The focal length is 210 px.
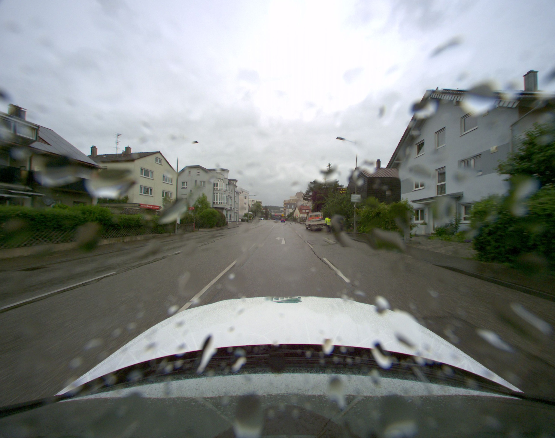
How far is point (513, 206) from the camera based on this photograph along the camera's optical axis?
5437mm

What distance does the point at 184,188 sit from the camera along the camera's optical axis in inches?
1807

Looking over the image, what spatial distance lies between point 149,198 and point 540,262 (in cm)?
3860

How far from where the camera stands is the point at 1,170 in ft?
48.7

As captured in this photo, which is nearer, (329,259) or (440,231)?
(329,259)

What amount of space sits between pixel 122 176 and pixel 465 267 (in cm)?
3759

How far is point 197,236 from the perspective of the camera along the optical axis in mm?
18071

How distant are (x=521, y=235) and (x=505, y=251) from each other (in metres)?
0.83

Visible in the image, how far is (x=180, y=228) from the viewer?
20779 mm

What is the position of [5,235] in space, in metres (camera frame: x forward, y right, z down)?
(7.47, -9.94, 0.63)

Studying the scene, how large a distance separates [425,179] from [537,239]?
13814 mm

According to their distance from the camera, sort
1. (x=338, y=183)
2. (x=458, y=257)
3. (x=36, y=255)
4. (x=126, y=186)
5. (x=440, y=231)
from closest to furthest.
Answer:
1. (x=458, y=257)
2. (x=36, y=255)
3. (x=440, y=231)
4. (x=126, y=186)
5. (x=338, y=183)

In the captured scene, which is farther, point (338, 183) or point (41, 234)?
point (338, 183)

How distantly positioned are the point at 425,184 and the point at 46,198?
31.6m

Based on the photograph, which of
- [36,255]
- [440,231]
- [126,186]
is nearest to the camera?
[36,255]

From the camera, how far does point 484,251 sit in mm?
6691

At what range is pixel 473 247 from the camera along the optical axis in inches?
268

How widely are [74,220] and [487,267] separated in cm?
1630

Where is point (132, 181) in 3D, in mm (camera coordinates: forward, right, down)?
(29508, -21224, -5059)

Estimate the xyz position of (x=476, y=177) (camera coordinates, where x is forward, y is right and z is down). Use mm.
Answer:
(12663, 11897, -2413)

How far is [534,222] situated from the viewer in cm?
493

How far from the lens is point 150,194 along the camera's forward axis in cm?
3297

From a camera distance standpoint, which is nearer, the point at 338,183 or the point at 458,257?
the point at 458,257
